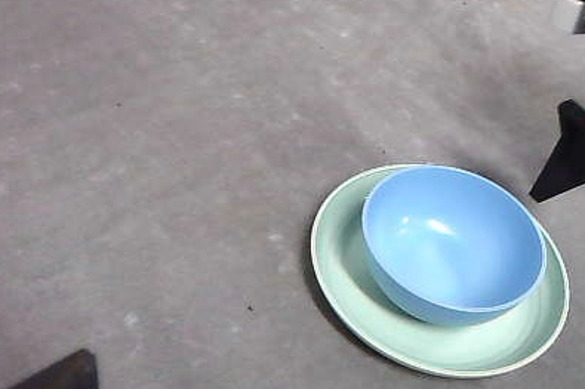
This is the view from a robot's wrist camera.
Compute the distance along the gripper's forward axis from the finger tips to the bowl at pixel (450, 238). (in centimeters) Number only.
39
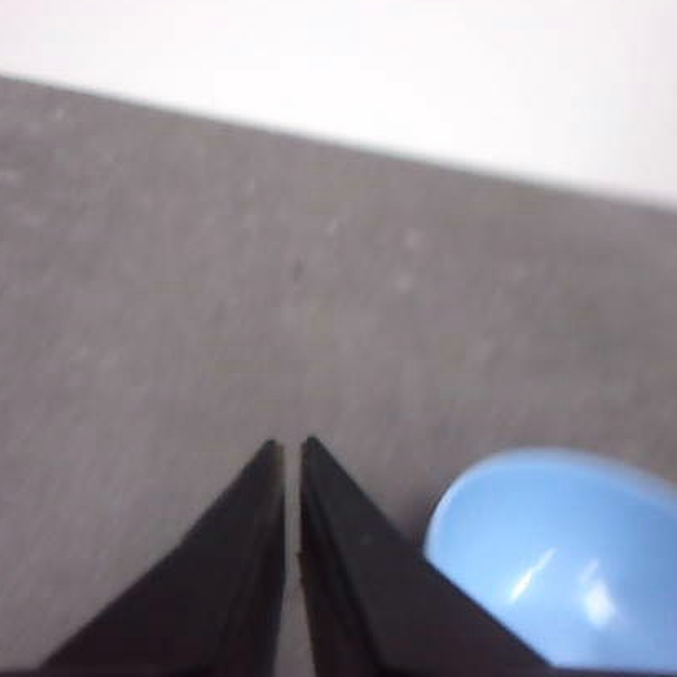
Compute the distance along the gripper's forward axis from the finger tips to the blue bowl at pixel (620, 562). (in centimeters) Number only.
14
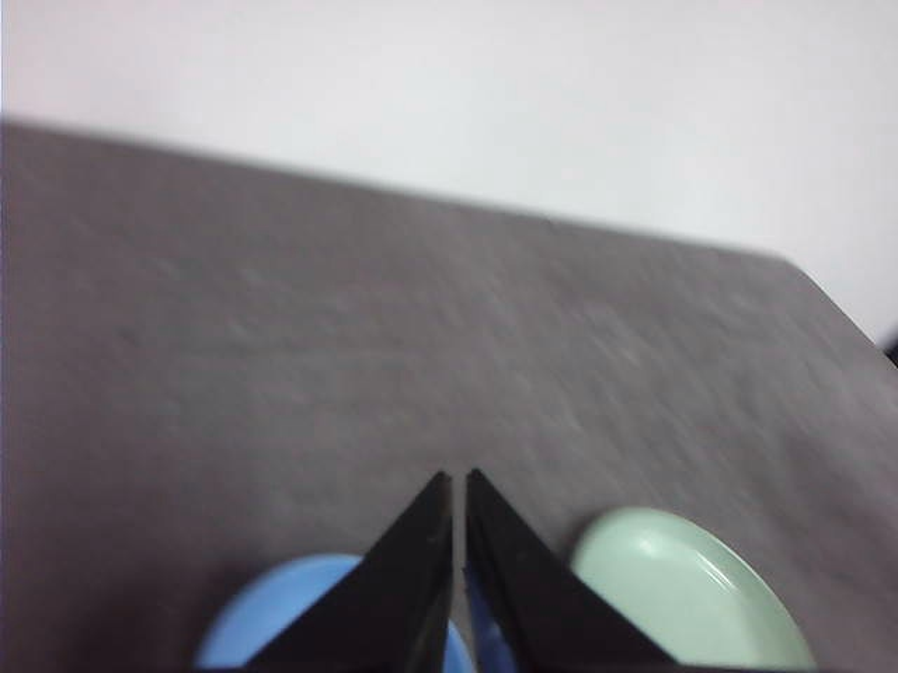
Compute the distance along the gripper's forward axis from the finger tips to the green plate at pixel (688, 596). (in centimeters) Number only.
29
